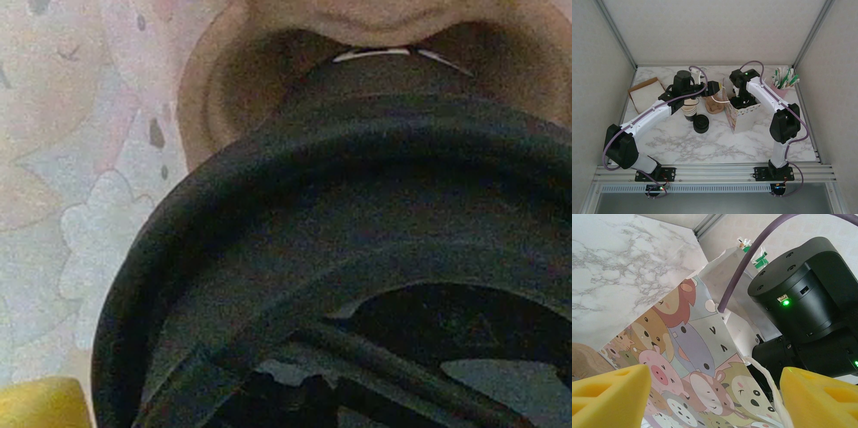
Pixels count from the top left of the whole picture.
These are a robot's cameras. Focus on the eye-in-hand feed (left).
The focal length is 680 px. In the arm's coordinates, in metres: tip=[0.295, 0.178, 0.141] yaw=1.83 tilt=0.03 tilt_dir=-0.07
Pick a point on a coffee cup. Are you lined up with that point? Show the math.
Coffee cup: at (400, 311)
Going straight down, the gripper lands at: (386, 414)
Gap right in the picture ≈ 0.002 m
Gap up in the picture ≈ 0.024 m
Picture right, in the arm's axes = (cos(yaw), sin(yaw)) = (cos(1.83), sin(1.83)) = (-0.256, 0.967)
Picture up, in the arm's axes = (-sin(yaw), cos(yaw)) = (-0.967, -0.256)
Move = gap right × picture right + gap up × picture up = 0.002 × (-0.256, 0.967) + 0.024 × (-0.967, -0.256) = (-0.024, -0.004) m
Goal = tip + move = (0.295, 0.178) + (-0.024, -0.004) = (0.271, 0.174) m
Distance to move = √((-0.024)² + (-0.004)²) = 0.024 m
Lined up (within 0.02 m)? 0.024 ≥ 0.02, so no
